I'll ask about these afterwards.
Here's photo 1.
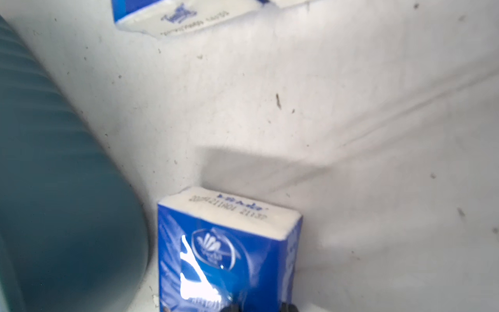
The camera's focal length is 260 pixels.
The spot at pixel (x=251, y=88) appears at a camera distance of 10 centimeters.
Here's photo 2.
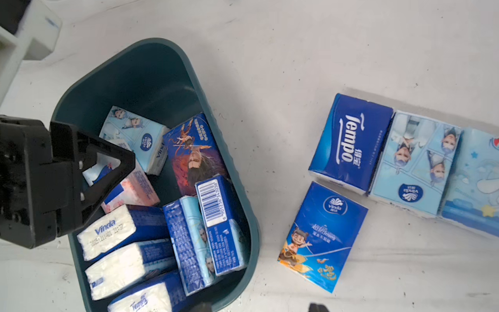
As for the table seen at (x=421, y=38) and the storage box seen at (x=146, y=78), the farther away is the storage box.
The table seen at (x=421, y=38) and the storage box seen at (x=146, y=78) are 29 centimeters apart.
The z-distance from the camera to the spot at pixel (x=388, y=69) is 26 centimeters.
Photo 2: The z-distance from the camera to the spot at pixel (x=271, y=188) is 27 centimeters.
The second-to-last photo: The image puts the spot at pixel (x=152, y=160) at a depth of 13 centimeters.
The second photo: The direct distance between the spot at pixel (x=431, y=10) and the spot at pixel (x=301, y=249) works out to 26 centimeters.
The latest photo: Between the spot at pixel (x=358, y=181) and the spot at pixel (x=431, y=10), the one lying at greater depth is the spot at pixel (x=431, y=10).
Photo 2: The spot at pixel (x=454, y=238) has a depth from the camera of 22 centimeters.
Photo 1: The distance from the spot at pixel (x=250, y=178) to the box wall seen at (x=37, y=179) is 8 centimeters.
